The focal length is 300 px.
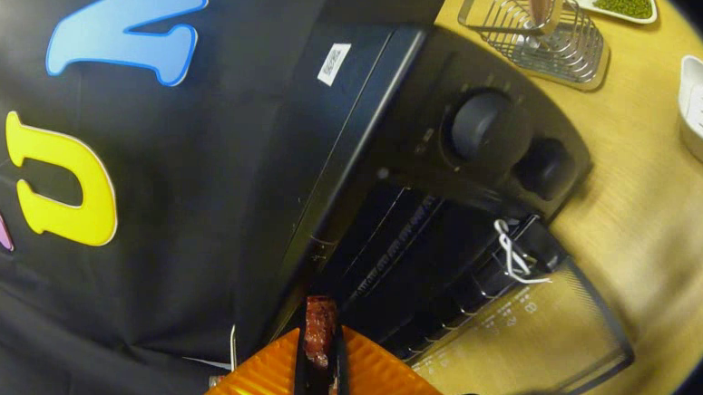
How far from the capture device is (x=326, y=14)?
1.122 feet

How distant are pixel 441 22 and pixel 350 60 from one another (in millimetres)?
358

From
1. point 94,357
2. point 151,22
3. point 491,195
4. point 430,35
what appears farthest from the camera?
point 94,357

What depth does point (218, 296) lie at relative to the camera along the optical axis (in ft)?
1.955

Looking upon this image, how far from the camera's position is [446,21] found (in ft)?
1.149

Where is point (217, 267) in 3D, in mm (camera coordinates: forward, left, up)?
(553, 283, -170)

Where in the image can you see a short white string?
(511, 254)

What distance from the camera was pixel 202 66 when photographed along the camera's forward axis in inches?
13.95

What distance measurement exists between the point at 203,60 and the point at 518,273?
479mm

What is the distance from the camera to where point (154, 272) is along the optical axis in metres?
0.519

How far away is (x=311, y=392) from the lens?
0.320 feet

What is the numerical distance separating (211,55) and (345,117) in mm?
360

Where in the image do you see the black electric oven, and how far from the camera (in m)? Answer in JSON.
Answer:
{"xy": [386, 112], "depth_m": 0.102}

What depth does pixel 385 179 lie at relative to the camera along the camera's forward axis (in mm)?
122

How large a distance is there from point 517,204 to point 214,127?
0.427 metres

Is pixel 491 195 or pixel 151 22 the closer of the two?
pixel 491 195

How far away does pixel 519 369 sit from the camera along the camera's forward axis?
0.184 meters

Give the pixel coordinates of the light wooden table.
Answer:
(649,239)

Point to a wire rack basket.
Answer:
(530, 23)

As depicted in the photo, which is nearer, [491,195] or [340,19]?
[491,195]

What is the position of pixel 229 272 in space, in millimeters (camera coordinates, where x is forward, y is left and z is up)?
(566, 259, -183)
